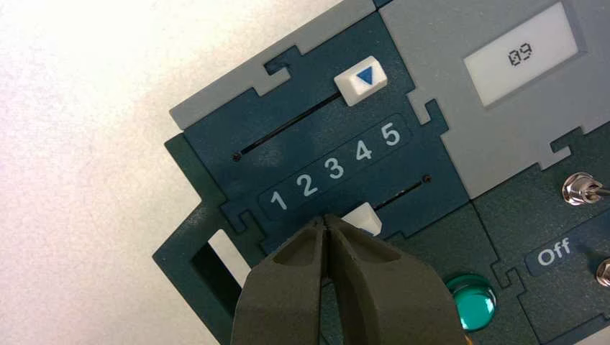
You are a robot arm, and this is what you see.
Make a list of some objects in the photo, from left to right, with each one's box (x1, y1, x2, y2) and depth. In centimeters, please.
green push button: [447, 275, 496, 331], 15.6 cm
metal toggle switch: [562, 172, 610, 206], 15.0 cm

